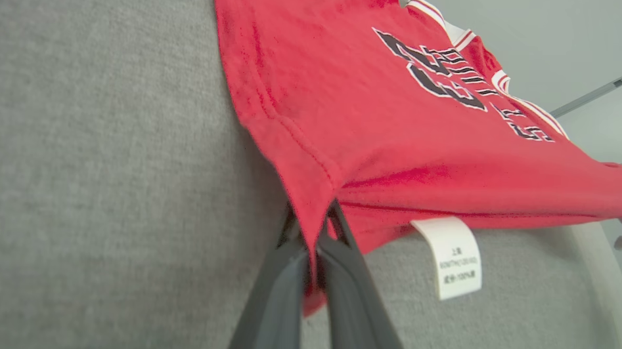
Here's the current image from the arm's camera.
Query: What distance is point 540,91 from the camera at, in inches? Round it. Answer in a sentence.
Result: Point 540,91 is at a depth of 41 inches.
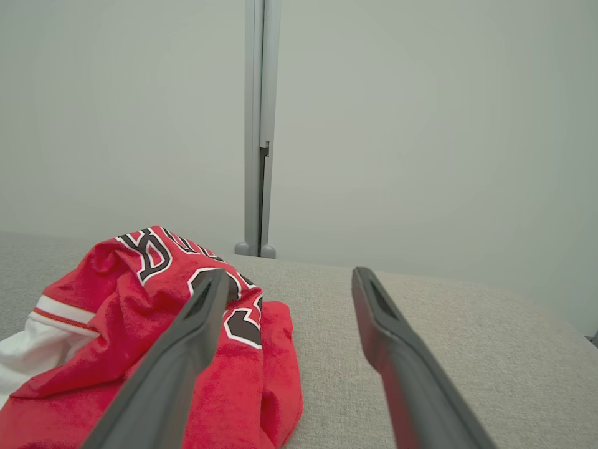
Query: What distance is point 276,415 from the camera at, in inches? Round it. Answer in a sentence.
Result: Point 276,415 is at a depth of 7 inches.
